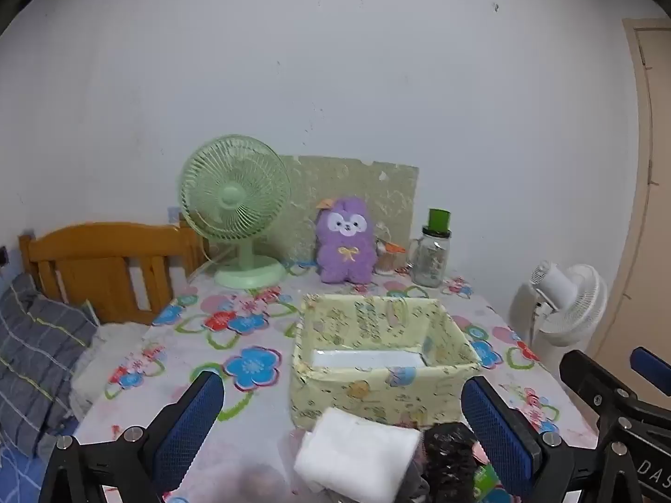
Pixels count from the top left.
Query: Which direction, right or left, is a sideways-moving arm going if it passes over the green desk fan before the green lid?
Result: right
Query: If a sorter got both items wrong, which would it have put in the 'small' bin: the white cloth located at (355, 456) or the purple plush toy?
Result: the purple plush toy
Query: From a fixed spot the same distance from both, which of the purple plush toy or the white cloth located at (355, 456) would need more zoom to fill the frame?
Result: the white cloth
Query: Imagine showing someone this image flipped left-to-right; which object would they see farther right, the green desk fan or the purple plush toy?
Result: the green desk fan
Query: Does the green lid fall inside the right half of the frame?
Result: yes
